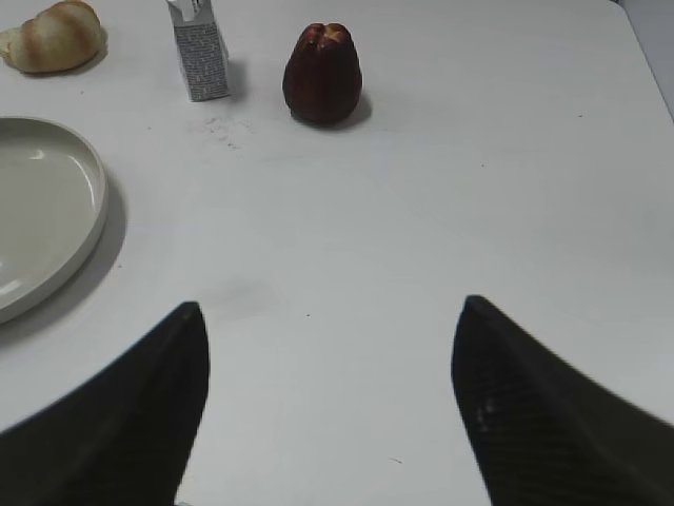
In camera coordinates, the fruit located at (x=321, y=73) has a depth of 470 mm.
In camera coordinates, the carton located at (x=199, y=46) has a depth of 493 mm.
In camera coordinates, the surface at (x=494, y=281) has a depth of 398 mm.
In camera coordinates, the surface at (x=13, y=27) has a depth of 627 mm.
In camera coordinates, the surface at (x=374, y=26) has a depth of 618 mm.
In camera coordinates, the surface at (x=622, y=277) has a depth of 396 mm.
